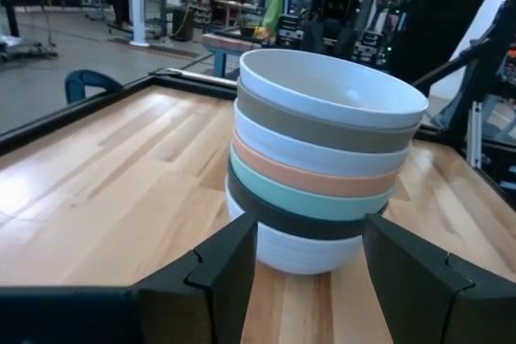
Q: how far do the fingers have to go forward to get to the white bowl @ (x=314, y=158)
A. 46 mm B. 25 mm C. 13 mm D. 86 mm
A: D
